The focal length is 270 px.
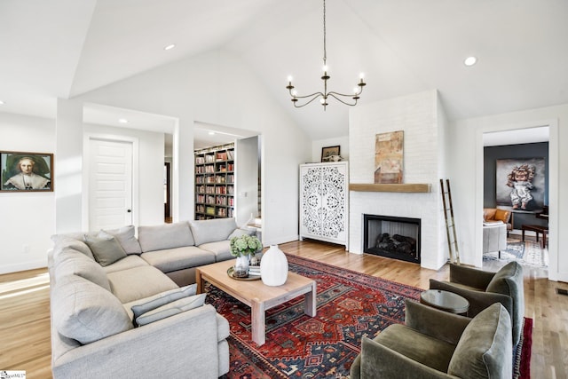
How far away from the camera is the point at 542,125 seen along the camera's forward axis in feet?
12.8

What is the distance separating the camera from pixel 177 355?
1.57m

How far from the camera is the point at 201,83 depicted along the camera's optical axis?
4.66m

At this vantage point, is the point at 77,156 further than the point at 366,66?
No

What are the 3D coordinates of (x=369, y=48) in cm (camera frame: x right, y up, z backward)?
(132, 217, -410)

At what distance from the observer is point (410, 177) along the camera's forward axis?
4.54m

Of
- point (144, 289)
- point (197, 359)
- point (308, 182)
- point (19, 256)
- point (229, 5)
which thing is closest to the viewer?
point (197, 359)

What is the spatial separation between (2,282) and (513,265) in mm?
5952

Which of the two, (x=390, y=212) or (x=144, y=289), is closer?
(x=144, y=289)

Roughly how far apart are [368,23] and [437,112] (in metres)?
1.74

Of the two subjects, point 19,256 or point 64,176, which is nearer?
point 64,176

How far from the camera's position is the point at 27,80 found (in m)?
2.67

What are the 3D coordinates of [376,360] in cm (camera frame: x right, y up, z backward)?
(47, -87, -135)

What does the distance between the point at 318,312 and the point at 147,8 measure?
309cm

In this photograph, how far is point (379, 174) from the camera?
4.85 meters

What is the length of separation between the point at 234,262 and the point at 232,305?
1.64 ft

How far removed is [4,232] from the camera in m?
4.02

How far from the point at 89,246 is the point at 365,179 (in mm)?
4372

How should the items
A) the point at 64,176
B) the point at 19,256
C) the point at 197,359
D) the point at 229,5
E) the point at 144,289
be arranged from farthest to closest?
the point at 19,256, the point at 64,176, the point at 229,5, the point at 144,289, the point at 197,359

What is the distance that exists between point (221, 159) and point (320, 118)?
2898 mm

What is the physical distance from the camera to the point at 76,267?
1.94 meters

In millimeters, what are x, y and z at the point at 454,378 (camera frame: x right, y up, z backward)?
(704, -779, -1101)

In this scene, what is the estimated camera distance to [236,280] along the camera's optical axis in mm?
2680
